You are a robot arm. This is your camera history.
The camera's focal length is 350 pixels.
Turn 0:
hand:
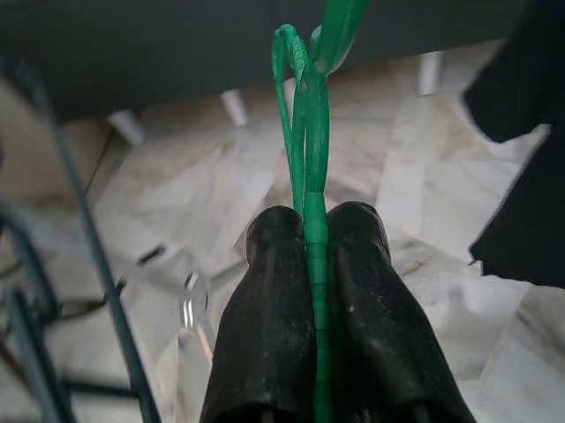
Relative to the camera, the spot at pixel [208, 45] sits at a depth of 85 cm.
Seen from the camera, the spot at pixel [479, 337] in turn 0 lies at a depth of 69 cm.
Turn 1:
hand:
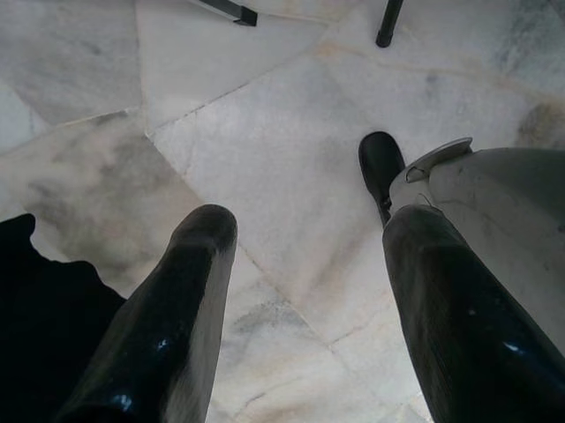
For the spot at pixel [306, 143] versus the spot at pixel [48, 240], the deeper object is the spot at pixel [48, 240].
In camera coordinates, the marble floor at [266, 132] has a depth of 59 cm.
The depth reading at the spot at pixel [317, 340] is 66 cm.
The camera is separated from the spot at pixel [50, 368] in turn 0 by 24 cm.
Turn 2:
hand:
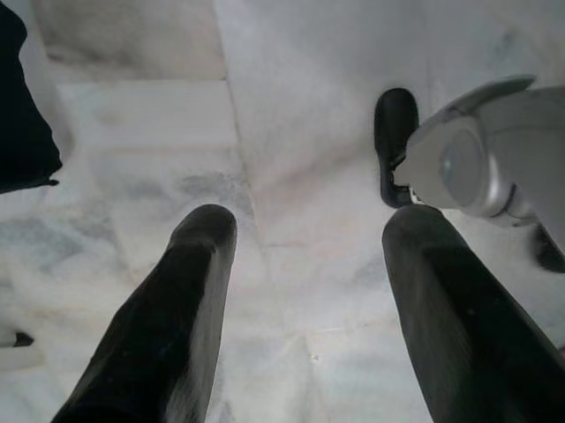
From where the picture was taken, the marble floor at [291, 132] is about 57 cm away.
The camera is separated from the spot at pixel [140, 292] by 7 cm.
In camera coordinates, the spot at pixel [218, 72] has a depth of 56 cm.
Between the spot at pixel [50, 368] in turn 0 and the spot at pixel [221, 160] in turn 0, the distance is 93 cm.
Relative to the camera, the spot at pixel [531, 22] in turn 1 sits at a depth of 52 cm.
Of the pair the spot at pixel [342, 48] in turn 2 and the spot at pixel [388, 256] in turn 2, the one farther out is the spot at pixel [342, 48] in turn 2.
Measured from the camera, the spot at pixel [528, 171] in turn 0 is 40 cm away.
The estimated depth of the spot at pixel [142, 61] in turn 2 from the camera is 56 cm.
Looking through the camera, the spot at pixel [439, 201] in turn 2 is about 32 cm away.
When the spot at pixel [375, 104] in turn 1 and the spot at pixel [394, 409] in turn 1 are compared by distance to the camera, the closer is the spot at pixel [375, 104] in turn 1.
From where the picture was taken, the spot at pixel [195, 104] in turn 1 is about 60 cm away.
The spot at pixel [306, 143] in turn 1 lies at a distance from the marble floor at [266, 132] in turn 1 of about 7 cm.
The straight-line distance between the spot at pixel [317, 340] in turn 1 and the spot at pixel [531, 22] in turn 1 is 62 cm.
